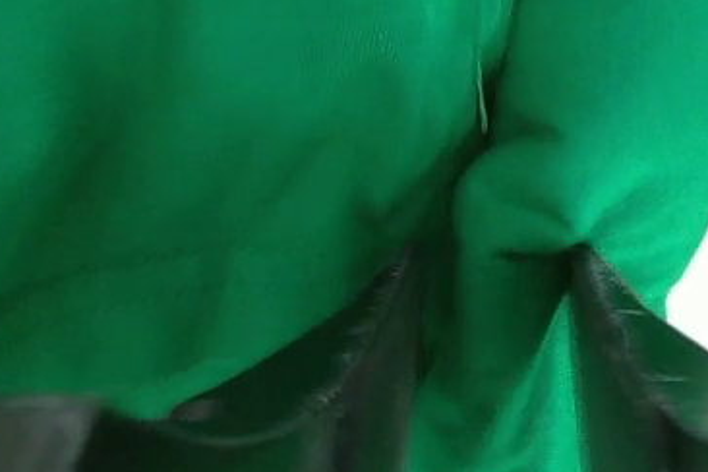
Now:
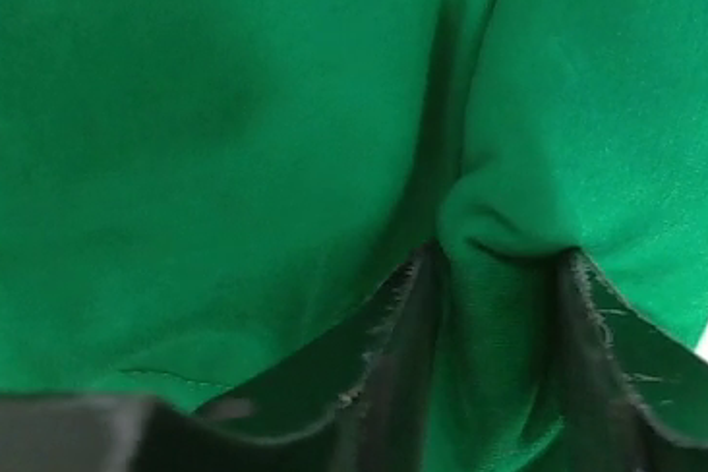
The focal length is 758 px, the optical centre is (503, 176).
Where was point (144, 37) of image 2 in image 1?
out of view
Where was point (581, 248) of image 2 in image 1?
moved
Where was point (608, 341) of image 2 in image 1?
on the gripper
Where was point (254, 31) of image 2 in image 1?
out of view
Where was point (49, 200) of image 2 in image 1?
out of view
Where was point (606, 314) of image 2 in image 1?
on the gripper
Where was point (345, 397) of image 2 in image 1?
on the gripper
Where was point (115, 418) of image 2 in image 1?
on the gripper
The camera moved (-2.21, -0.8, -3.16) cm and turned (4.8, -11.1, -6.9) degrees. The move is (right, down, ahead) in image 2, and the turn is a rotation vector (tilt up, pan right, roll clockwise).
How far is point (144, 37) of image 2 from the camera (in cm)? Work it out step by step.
Match in image 1: out of view, so can't triangulate
Estimated depth: about 12.6 cm
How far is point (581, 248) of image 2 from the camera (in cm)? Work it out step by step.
Match in image 1: it moved, so can't triangulate
Estimated depth: about 14.0 cm
